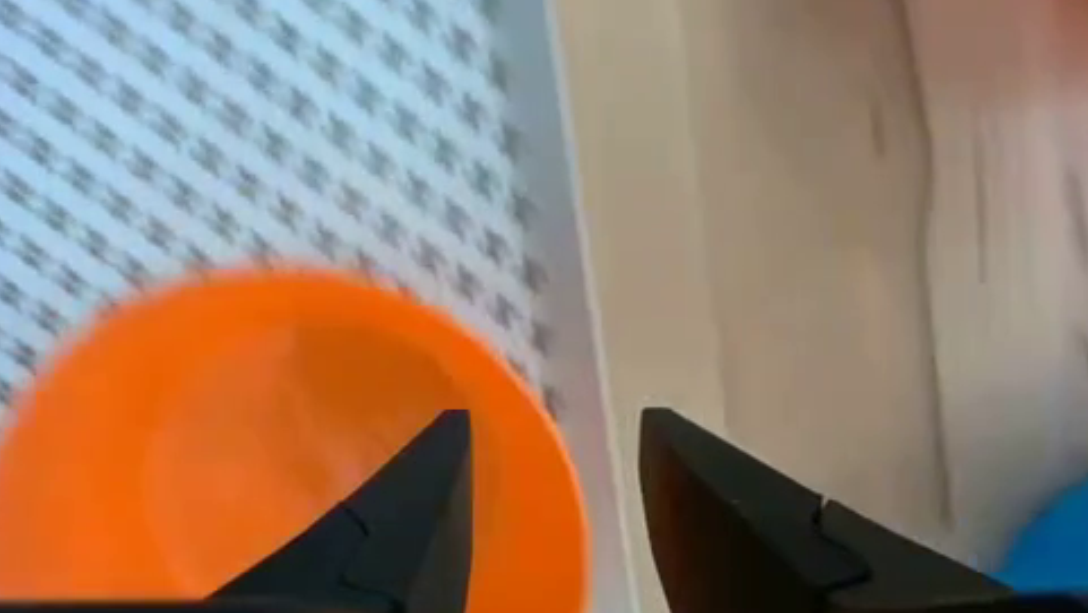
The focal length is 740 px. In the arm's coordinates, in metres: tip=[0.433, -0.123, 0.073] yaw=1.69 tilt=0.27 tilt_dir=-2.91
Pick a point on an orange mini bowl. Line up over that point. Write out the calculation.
Orange mini bowl: pixel (236, 464)
Going straight down, the gripper lands at: (555, 372)
Error right in the picture ~ -0.078 m
Error up in the picture ~ -0.022 m
Picture right, in the arm's axes = (cos(yaw), sin(yaw)) = (cos(1.69), sin(1.69)) = (-0.119, 0.993)
Picture up, in the arm's axes = (-sin(yaw), cos(yaw)) = (-0.993, -0.119)
Move = error right * picture right + error up * picture up = -0.078 * (-0.119, 0.993) + (-0.022) * (-0.993, -0.119) = (0.031, -0.075) m
Target = tip + move = (0.433, -0.123) + (0.031, -0.075) = (0.464, -0.198) m
Length of the move = sqrt(0.031**2 + (-0.075)**2) = 0.081 m
Lined up already (within 0.02 m)? 0.081 >= 0.02, so no
